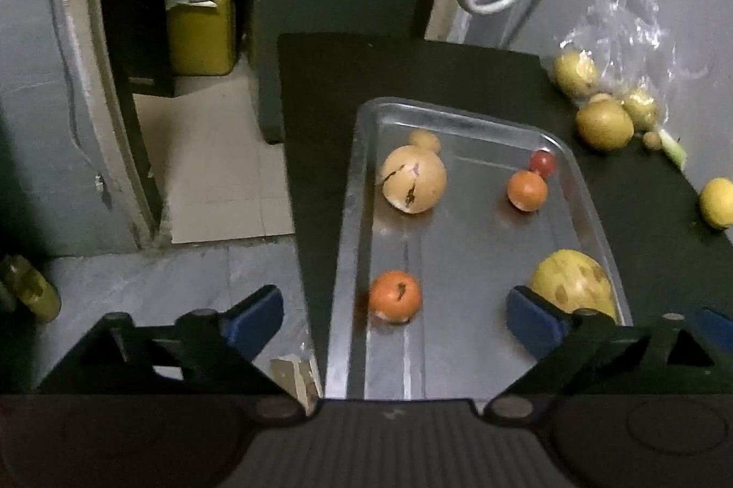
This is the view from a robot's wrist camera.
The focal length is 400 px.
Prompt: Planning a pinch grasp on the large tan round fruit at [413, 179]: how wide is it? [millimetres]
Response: 46 mm

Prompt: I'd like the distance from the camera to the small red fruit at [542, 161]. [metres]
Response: 0.334 m

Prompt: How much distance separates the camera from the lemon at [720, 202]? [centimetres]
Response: 34.1 cm

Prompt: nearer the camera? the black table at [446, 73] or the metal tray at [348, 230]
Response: The metal tray

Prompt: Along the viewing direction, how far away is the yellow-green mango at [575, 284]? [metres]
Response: 0.209 m

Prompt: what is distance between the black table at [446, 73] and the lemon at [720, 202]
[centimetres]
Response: 35.0 cm

